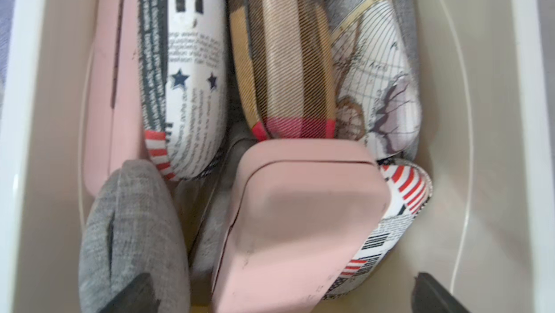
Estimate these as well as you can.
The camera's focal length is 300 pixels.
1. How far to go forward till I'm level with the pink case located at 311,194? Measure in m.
around 0.037 metres
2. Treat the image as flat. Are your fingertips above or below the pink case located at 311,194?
below
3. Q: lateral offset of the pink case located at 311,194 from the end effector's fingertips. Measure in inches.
right 0.5 inches
